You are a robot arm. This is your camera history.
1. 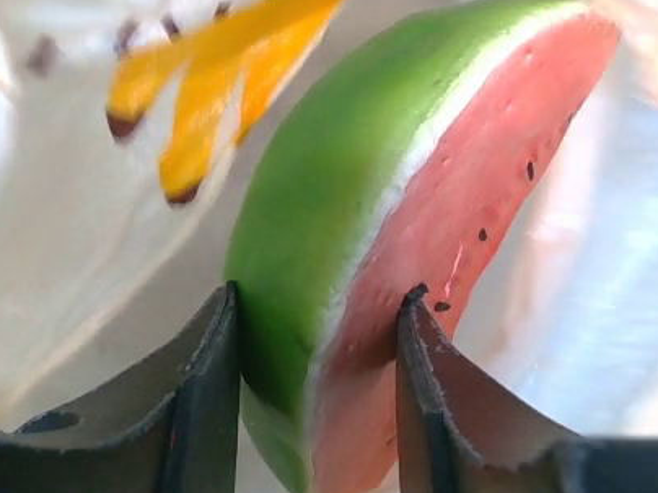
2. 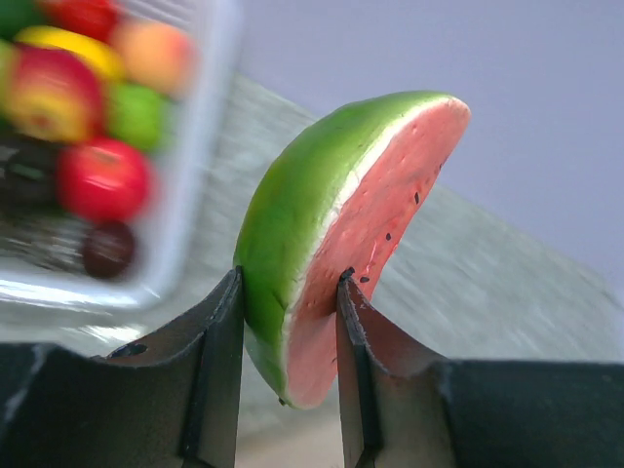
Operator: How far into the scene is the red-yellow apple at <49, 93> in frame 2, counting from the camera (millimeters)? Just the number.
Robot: 289
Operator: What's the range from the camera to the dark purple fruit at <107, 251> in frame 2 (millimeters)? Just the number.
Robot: 319
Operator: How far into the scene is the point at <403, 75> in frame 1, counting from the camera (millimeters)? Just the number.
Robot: 126
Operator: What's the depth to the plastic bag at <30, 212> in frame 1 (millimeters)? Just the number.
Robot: 200
